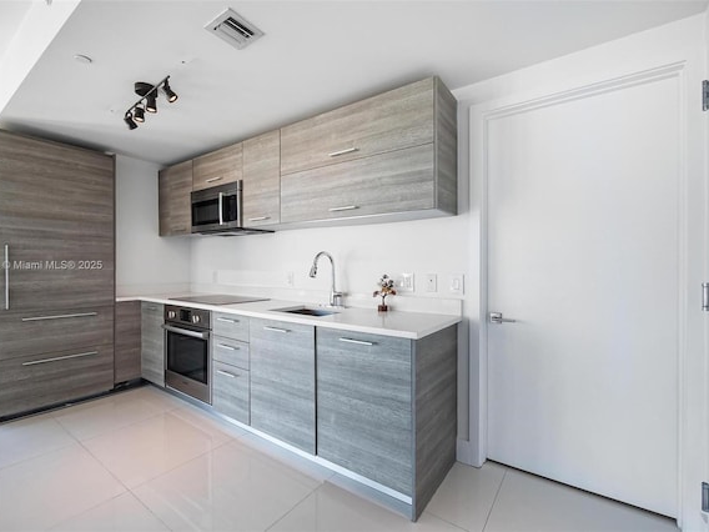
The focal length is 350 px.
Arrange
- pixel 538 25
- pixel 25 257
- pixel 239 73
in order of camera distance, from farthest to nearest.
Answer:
1. pixel 25 257
2. pixel 239 73
3. pixel 538 25

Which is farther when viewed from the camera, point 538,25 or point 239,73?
point 239,73

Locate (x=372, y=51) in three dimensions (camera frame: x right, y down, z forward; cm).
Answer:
(9, -106, 176)

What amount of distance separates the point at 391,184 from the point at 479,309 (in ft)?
2.89

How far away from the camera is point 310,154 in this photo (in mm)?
2319

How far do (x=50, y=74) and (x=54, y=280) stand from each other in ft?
5.23

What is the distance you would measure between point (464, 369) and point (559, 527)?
0.81m

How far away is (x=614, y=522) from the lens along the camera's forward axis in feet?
5.43

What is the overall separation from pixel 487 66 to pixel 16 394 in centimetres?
386

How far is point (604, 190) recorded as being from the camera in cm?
181

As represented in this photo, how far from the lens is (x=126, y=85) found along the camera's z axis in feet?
6.65

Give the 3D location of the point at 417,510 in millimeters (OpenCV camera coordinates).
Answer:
(288, 1125, 1647)

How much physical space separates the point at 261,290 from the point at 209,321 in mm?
656

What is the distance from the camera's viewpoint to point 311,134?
231 cm

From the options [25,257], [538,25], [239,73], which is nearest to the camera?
[538,25]

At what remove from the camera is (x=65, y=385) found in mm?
2781

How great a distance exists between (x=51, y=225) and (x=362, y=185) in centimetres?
252

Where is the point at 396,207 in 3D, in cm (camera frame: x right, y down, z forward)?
(23, -32, 197)

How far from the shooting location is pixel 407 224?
2338 mm

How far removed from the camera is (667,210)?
167 centimetres

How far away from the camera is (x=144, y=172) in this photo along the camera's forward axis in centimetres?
352

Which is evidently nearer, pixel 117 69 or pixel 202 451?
pixel 117 69

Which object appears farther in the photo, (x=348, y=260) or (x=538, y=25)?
(x=348, y=260)
